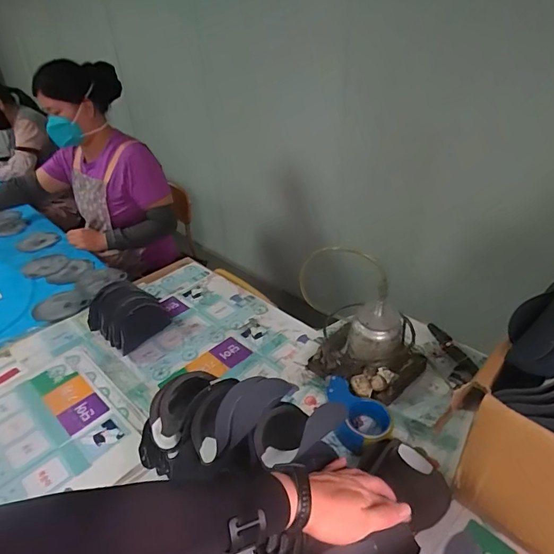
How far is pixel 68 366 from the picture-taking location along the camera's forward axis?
101.0 centimetres

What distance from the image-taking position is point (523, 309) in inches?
24.10

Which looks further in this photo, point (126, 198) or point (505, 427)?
point (126, 198)

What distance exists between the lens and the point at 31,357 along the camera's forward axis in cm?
105.9

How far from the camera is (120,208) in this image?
156.6cm

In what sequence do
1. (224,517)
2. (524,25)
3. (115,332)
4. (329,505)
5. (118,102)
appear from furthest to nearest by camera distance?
1. (118,102)
2. (524,25)
3. (115,332)
4. (329,505)
5. (224,517)

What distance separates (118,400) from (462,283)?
5.185 ft

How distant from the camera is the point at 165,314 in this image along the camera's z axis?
42.44 inches

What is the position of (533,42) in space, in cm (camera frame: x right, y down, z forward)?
(82.2, -75.2, 134.9)

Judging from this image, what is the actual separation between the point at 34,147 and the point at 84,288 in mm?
1446

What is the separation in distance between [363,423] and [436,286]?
4.244 feet

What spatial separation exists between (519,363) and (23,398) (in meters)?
0.976

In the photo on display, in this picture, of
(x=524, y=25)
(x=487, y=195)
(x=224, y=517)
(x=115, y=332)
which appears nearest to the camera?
(x=224, y=517)

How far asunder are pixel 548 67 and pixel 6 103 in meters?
2.611

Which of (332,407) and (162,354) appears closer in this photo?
(332,407)

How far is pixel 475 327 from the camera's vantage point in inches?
77.12

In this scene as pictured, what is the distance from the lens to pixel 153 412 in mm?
696

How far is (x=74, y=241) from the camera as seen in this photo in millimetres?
1548

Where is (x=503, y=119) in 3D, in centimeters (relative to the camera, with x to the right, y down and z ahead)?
(85.8, -59.9, 159.7)

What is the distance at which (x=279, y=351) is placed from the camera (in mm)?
1024

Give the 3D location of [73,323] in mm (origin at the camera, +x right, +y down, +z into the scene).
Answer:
(-568, 130, 1175)

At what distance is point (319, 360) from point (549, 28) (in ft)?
4.199

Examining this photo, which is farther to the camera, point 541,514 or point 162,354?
point 162,354
